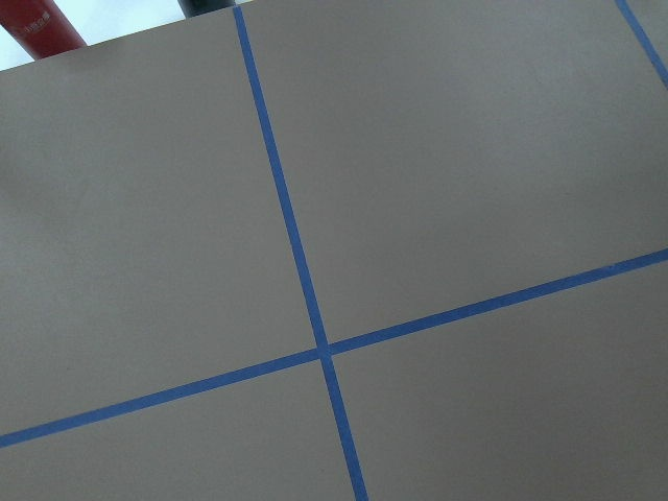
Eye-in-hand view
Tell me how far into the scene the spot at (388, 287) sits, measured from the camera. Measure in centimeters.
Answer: 44.0
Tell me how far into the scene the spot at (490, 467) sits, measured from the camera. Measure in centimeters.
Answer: 39.1
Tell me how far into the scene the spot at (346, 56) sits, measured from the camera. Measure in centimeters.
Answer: 51.8
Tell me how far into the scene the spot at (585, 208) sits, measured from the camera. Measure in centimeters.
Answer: 44.8
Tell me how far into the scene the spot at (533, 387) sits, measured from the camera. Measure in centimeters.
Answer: 40.5
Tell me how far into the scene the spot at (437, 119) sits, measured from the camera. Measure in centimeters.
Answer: 48.7
